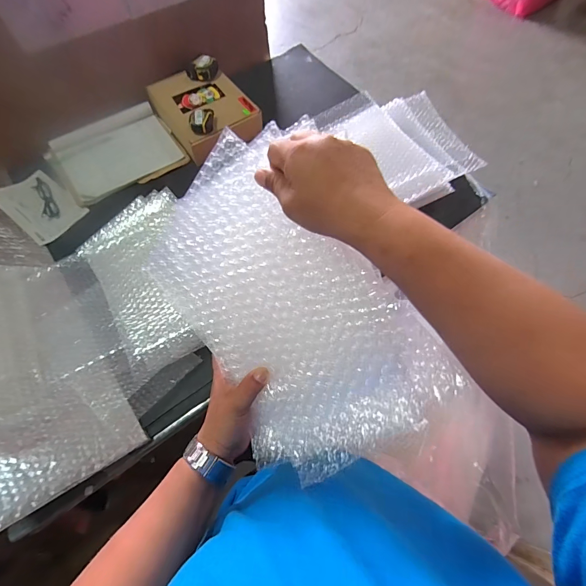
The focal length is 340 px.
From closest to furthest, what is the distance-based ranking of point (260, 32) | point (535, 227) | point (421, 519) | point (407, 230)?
point (407, 230)
point (421, 519)
point (260, 32)
point (535, 227)

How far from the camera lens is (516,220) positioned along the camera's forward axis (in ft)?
5.02

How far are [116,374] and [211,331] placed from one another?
1.223 ft

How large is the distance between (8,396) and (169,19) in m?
0.91

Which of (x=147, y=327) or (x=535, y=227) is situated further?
(x=535, y=227)

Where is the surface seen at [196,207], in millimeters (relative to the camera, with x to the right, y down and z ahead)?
(-97, -85, 336)

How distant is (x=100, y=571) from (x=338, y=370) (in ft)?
0.89

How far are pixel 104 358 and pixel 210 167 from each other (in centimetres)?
48.8

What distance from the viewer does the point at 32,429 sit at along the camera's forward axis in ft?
1.84

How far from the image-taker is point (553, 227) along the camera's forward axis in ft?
4.83

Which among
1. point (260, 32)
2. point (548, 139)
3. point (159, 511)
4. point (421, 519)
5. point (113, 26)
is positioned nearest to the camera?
point (421, 519)

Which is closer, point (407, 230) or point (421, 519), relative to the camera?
point (407, 230)

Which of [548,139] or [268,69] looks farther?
[548,139]

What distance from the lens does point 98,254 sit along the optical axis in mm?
691

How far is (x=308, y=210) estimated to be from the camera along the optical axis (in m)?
0.26

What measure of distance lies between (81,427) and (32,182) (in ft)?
2.18

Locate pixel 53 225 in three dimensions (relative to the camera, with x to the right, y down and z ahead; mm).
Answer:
(-579, -164, 812)

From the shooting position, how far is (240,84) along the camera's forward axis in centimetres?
103.6

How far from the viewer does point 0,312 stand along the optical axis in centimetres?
65.7

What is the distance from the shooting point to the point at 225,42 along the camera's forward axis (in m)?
0.94

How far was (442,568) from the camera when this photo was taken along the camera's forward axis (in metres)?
0.20

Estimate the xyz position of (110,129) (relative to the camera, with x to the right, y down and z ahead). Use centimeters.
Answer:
(-48.1, -43.0, 88.6)

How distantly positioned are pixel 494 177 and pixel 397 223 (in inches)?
71.68
